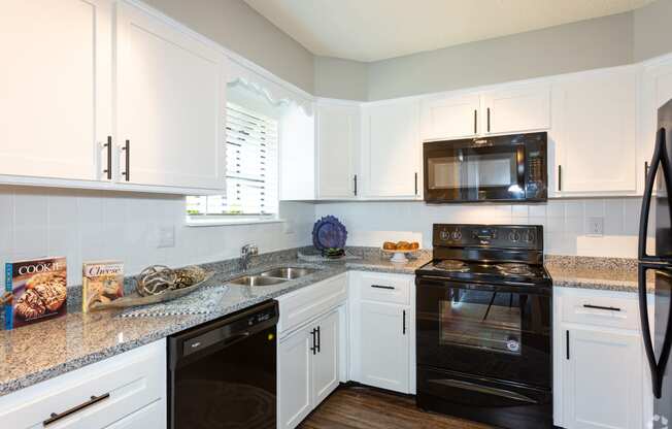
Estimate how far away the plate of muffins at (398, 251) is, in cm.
279.0
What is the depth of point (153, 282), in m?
1.616
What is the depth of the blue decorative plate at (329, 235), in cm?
303.9
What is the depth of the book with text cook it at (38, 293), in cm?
132.3
